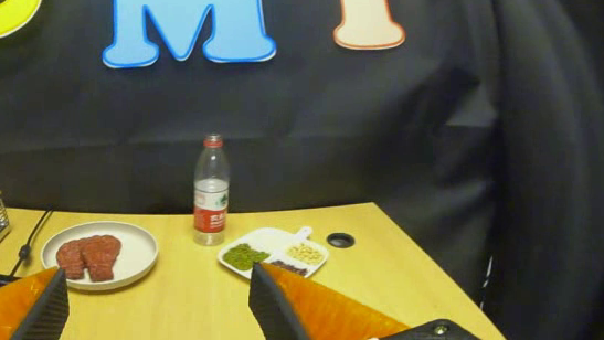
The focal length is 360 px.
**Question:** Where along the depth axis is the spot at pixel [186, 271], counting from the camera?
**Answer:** Approx. 0.55 metres.

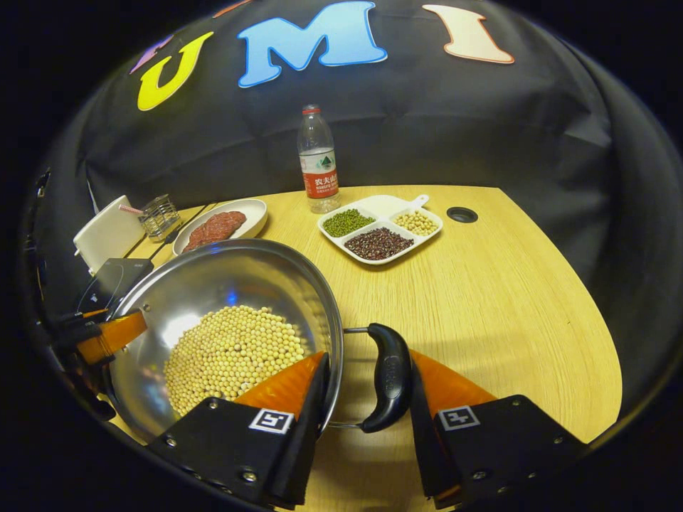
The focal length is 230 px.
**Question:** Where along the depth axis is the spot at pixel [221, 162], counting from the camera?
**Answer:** Approx. 0.51 metres.

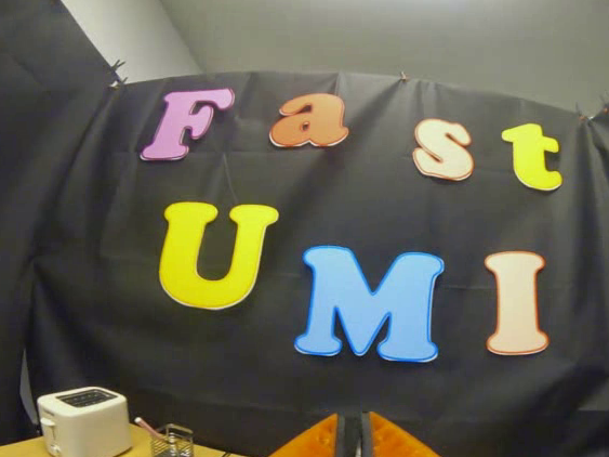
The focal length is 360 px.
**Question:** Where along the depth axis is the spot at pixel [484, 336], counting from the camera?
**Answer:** Approx. 0.73 metres.

